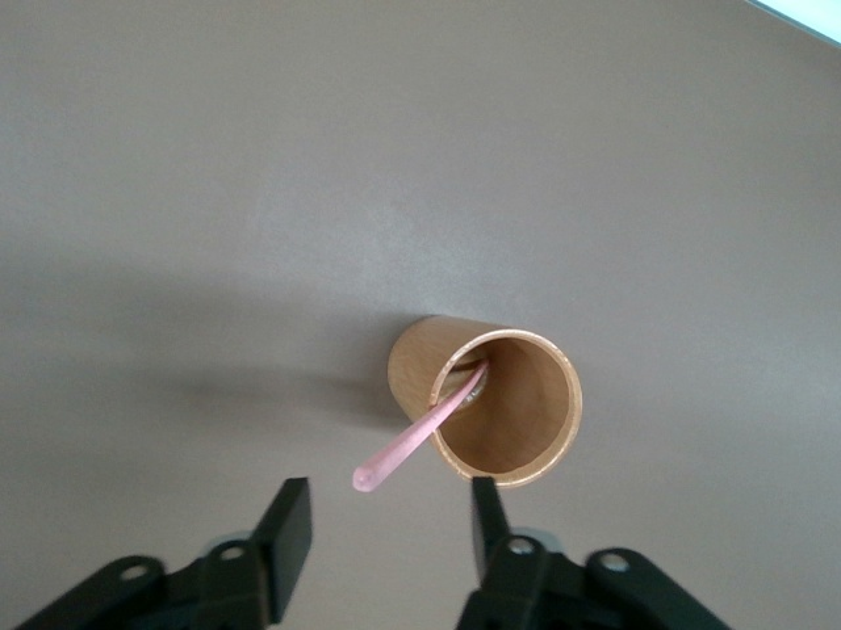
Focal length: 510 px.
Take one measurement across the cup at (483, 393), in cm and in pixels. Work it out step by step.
Actual size ~ 7.4 cm
Edge pixels: (466, 478), (497, 326)
Size in pixels = sqrt((497 - 466)**2 + (478 - 326)**2) = 155 px
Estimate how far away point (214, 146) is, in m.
0.311
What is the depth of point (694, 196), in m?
0.389
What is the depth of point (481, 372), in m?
0.302
